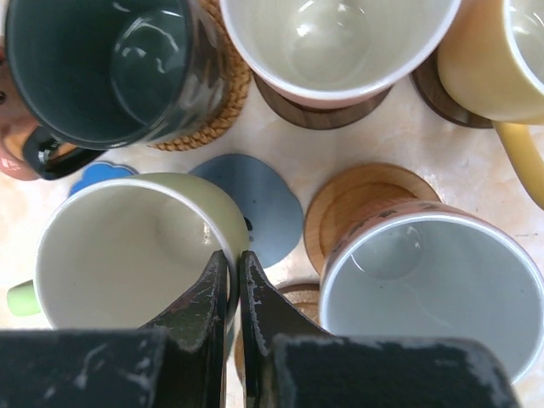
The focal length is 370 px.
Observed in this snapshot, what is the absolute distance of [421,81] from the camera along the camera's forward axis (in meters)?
0.224

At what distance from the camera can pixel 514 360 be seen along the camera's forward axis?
0.145m

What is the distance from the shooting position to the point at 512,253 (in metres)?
0.134

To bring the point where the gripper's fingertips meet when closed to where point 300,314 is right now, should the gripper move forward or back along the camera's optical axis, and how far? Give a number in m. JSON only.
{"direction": "back", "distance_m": 0.064}

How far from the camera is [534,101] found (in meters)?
0.134

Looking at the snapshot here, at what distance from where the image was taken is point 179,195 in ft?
0.431

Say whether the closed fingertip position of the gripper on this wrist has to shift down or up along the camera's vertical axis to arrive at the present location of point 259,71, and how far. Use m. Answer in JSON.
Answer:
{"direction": "up", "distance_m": 0.069}

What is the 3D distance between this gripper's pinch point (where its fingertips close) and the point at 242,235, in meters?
0.014

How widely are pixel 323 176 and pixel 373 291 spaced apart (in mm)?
79

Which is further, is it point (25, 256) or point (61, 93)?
point (25, 256)

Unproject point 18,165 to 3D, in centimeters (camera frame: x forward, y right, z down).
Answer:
(18.8, -13.8, -2.1)

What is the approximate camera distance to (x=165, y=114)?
0.505ft

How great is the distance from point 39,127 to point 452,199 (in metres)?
0.241

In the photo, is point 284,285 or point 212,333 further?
point 284,285

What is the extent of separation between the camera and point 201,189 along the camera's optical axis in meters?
0.154

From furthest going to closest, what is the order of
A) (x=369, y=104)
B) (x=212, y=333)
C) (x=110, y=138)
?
(x=369, y=104) → (x=110, y=138) → (x=212, y=333)

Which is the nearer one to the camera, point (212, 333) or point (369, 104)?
point (212, 333)

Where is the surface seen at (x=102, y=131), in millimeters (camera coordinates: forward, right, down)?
(182, -87, -37)

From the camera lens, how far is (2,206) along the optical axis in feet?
0.909

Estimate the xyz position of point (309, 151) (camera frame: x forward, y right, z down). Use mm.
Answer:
(244, 24, -34)

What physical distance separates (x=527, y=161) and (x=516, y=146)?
1.1 centimetres

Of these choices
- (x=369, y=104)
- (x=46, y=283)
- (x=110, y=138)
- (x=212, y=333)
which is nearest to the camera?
(x=212, y=333)

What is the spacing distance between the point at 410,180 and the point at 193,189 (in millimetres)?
147

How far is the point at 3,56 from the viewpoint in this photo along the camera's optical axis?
0.183 meters

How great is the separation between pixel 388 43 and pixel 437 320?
0.469 feet

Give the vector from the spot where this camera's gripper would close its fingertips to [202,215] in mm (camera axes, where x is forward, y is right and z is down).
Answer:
(-18, -10, -17)

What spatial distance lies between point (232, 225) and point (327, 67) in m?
0.125
